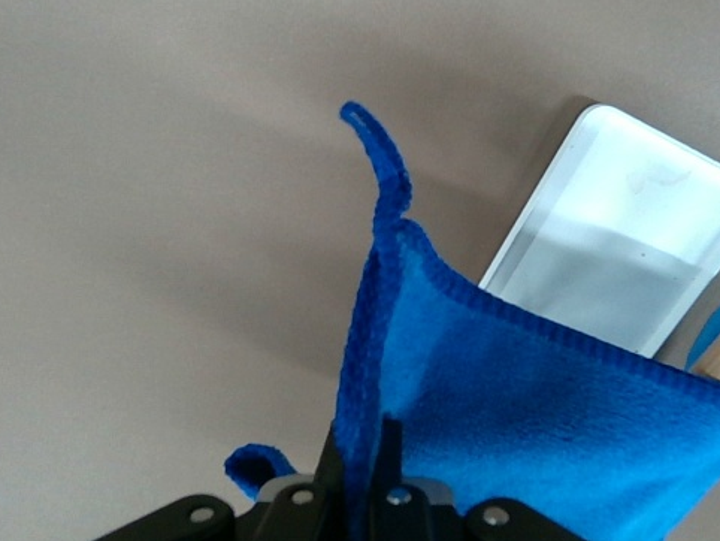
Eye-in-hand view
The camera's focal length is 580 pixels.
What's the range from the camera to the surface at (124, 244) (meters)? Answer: 0.308 meters
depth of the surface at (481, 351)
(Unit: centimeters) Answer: 15.2 centimeters
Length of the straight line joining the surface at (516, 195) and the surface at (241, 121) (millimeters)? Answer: 140 millimeters
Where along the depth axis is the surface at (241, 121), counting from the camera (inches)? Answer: 11.0 inches
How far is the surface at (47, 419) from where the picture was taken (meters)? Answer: 0.358 meters
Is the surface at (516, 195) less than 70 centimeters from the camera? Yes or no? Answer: yes
